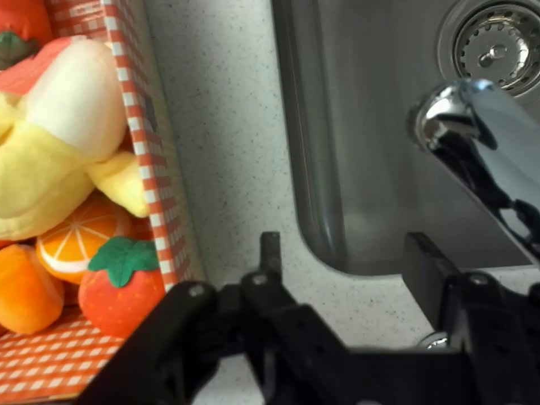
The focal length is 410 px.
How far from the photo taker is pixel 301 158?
0.384 metres

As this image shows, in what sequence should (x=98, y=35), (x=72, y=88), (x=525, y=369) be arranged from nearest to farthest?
(x=525, y=369)
(x=72, y=88)
(x=98, y=35)

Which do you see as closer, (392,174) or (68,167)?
(68,167)

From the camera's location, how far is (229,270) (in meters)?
0.283

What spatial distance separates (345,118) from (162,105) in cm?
20.6

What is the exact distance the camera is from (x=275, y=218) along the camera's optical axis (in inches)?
10.77

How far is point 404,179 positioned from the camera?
402 mm

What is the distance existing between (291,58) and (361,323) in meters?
0.242

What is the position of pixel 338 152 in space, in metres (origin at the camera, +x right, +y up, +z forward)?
(0.067, 0.049, 0.403)

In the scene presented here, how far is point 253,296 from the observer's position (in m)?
0.116

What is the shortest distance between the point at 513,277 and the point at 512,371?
0.665ft

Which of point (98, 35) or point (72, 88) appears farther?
point (98, 35)

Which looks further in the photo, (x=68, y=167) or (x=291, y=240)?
(x=291, y=240)

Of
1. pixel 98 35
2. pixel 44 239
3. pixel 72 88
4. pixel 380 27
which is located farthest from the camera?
pixel 380 27

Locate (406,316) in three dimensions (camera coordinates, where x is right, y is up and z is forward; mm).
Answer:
(88, -73, 266)

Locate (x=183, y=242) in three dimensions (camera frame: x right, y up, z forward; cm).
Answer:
(-4.5, -2.1, 21.4)

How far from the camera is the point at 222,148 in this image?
27.3 centimetres

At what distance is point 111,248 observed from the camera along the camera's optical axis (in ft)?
0.725

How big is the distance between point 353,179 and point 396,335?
0.575ft

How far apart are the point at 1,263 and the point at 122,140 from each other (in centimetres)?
10.9

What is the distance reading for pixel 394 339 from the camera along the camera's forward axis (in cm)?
26.9

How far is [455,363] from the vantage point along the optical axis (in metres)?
0.093

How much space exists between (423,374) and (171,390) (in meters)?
0.055
